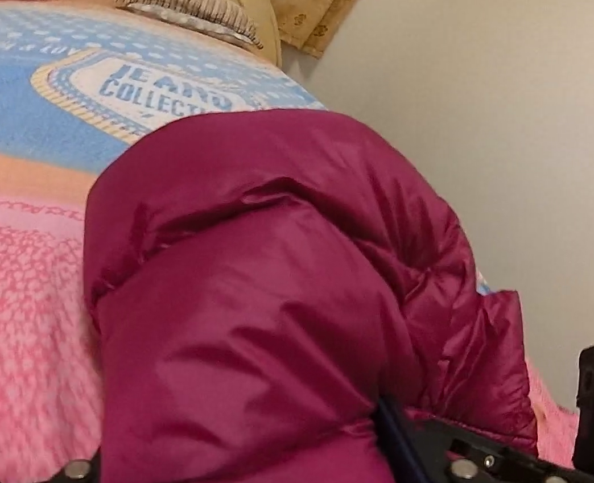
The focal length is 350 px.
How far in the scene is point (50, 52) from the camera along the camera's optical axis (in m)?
0.359

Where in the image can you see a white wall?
(564, 120)

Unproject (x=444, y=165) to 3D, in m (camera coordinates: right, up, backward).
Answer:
(0.700, 0.387, -1.544)

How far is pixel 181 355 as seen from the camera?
72 millimetres

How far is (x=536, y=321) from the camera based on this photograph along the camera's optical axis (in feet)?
3.454

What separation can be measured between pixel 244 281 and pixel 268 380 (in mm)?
24

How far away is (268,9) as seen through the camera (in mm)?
1419

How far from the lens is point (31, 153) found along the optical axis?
0.192 m

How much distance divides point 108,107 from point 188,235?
297 millimetres

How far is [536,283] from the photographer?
3.571ft

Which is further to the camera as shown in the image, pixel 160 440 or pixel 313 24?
pixel 313 24

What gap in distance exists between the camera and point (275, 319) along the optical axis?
0.261ft

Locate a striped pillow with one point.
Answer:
(188,7)

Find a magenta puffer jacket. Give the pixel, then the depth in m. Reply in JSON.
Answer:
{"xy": [279, 320], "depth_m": 0.080}

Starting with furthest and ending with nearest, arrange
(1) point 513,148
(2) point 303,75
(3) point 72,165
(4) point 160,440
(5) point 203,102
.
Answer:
(2) point 303,75 > (1) point 513,148 > (5) point 203,102 > (3) point 72,165 > (4) point 160,440

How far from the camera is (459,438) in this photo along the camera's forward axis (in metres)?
0.112

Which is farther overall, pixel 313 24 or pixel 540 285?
pixel 313 24

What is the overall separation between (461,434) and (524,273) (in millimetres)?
1310

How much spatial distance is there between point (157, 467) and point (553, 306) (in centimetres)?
137.3

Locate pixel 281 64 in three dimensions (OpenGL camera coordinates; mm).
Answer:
(-62, 978, -1736)
